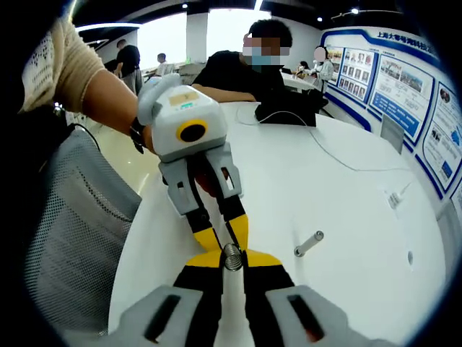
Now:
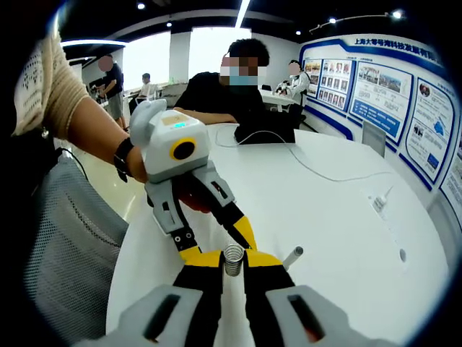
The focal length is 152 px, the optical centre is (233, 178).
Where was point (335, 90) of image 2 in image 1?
[356, 80]
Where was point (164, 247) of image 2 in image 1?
[178, 227]
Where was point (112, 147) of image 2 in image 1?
[129, 118]
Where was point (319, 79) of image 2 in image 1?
[340, 68]
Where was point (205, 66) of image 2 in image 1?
[223, 47]
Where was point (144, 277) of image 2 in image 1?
[153, 256]
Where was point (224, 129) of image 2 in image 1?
[245, 106]
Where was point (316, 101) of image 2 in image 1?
[337, 89]
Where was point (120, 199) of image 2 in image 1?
[133, 177]
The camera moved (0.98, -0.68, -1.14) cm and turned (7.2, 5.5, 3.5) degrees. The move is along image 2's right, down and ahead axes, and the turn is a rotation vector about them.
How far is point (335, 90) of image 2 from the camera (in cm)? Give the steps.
In image 1: (356, 80)
Lens distortion: too large to triangulate
Depth by eye ≈ 215.9 cm
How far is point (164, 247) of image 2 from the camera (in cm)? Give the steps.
In image 1: (178, 227)
Lens distortion: too large to triangulate
Depth by eye ≈ 19.6 cm
